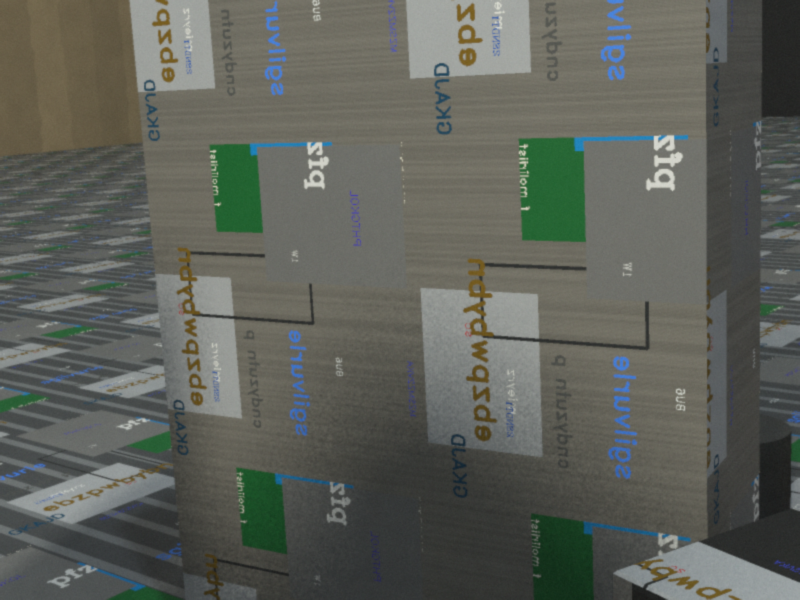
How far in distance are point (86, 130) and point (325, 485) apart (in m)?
3.917

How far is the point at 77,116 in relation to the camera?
406.0 cm

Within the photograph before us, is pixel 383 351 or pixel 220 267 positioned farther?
pixel 220 267

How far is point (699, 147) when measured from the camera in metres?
0.299

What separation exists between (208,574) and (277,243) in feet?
0.416

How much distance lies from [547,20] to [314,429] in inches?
5.91

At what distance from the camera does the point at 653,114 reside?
0.303 meters

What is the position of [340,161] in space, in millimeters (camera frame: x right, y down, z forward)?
(-18, -42, 355)

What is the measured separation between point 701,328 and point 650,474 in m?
0.045

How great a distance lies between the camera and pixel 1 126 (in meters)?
3.835

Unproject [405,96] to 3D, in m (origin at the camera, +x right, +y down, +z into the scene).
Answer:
(0.002, -0.059, 0.339)

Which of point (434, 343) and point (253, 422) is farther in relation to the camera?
point (253, 422)

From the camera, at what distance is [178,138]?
1.263 ft

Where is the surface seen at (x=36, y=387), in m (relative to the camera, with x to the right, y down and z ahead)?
(-0.251, 0.061, 0.810)

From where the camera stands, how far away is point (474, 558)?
35.8 centimetres

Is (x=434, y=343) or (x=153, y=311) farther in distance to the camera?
(x=153, y=311)

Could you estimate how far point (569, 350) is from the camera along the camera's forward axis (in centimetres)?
32.8

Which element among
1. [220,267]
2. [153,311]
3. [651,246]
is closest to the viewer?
[651,246]

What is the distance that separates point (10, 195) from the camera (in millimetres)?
2349

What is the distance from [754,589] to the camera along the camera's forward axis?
27.0 cm

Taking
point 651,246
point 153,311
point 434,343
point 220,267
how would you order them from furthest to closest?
point 153,311, point 220,267, point 434,343, point 651,246

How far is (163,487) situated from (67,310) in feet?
1.754

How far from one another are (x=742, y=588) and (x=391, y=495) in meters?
0.128
